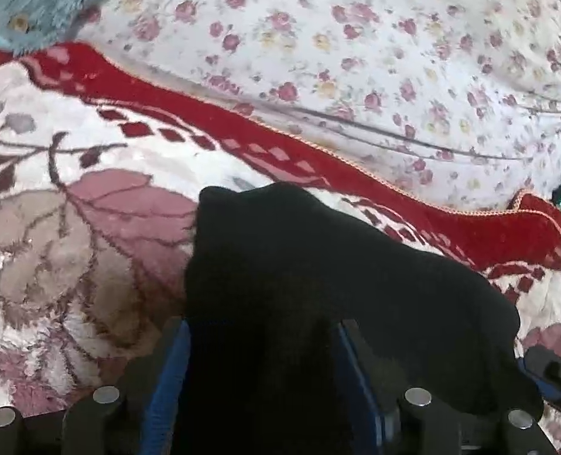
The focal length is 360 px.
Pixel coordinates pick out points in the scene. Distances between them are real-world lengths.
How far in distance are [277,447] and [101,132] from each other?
25.0 cm

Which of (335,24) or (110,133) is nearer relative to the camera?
(110,133)

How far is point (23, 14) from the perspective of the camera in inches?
11.52

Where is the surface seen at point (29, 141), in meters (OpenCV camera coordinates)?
(-0.174, -0.063, 0.203)

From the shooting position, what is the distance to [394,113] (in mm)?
459

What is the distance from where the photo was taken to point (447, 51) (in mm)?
476

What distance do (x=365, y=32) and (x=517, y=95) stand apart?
340 mm

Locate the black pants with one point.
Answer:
(322,327)

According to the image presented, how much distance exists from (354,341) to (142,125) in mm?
263

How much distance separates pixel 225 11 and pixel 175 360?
0.405 metres

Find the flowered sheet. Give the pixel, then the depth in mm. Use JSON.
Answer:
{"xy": [351, 23], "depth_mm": 417}

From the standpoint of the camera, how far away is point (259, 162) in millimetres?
340

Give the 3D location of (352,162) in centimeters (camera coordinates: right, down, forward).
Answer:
(10.0, -8.9, 48.5)

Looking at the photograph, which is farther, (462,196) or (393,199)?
(462,196)

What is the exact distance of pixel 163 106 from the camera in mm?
337

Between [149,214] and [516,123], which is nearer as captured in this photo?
[149,214]

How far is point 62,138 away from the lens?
0.224 metres

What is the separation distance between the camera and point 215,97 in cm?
41.1

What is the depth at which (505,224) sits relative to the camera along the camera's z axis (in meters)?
0.525
